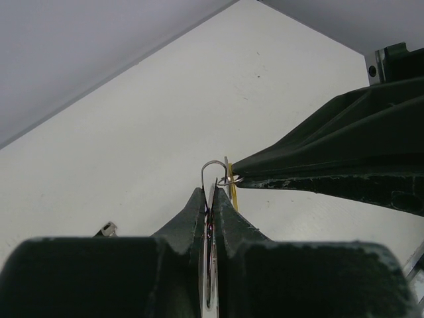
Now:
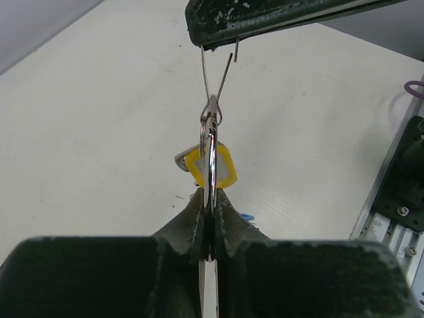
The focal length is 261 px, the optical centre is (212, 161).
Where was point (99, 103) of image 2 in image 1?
[183, 117]
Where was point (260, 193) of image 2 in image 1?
[309, 225]
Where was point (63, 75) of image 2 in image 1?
[156, 88]
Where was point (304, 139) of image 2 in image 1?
hidden
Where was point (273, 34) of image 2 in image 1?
[347, 77]
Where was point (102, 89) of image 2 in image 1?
[186, 106]
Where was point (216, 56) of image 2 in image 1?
[290, 91]
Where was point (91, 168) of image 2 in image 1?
[169, 172]
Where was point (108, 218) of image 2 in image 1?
hidden
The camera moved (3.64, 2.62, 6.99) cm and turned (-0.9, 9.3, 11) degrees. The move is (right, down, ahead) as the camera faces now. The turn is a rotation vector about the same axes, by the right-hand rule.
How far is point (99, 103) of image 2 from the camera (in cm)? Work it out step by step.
Same point in image 1: (183, 117)
Lens distortion: small
With the camera's turn undone = (183, 117) rotated by (0.9, -9.3, -11) degrees = (130, 122)
Shift in x = 130 - 99 = 31 px
Pixels from centre = 130 - 212 = -82 px
Depth = (focal length * move right - pixels from centre * move ahead) / shift = (261 * 3.64 - (-82) * 6.99) / 31 = (950.04 - (-573.18)) / 31 = 1523.22 / 31 = 49.1 cm
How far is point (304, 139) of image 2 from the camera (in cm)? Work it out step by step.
Same point in image 1: hidden, so can't triangulate
Depth ≈ 43.2 cm
